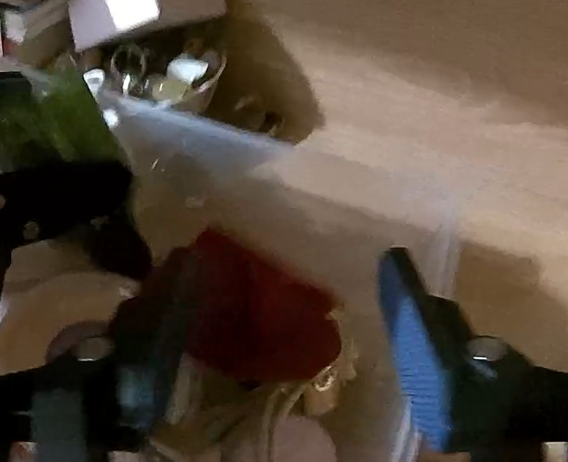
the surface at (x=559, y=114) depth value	9.4 in
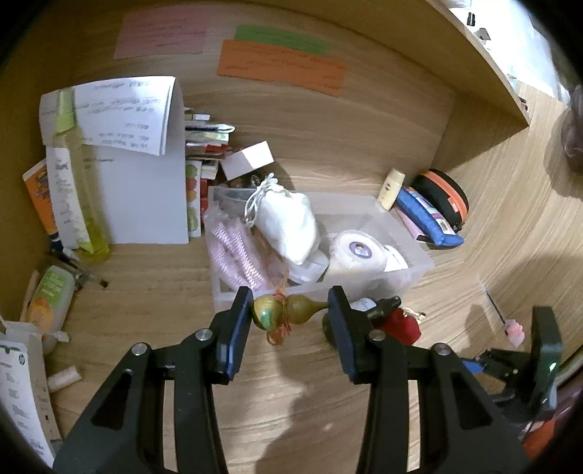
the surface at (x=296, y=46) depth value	10.1 in
